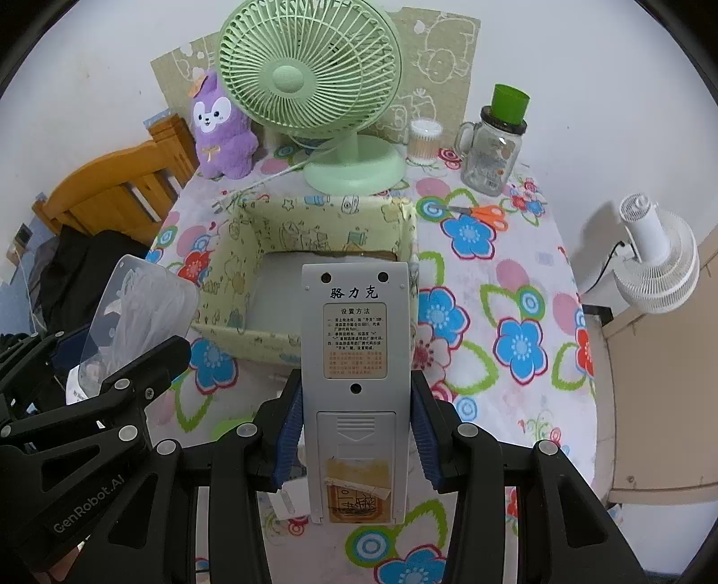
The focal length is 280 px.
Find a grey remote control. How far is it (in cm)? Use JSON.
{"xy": [355, 360], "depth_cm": 10.4}
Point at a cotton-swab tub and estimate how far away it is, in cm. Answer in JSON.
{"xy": [424, 142], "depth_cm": 38.6}
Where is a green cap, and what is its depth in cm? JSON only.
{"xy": [510, 105], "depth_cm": 25.0}
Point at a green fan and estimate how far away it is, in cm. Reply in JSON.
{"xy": [310, 81], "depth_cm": 20.1}
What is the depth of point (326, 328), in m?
0.106
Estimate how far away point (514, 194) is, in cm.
39.8
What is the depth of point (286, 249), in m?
0.329
